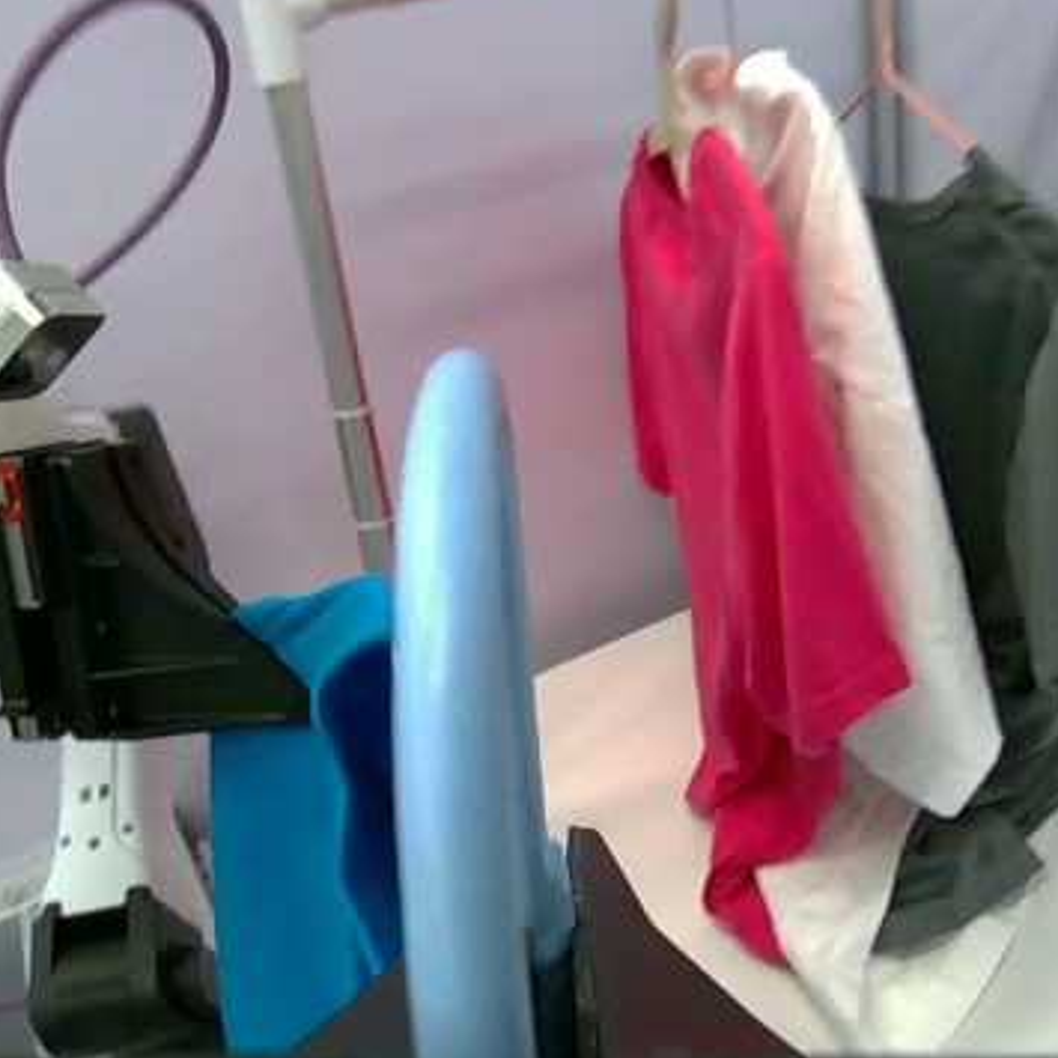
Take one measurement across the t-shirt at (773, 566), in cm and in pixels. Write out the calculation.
Actual span ≈ 37.9 cm
Endpoints: (709, 129), (813, 837)
Span in the image = √((813 − 709)² + (837 − 129)²) = 716 px
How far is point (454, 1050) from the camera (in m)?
0.069
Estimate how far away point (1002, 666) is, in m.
0.669
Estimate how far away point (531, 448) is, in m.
0.933
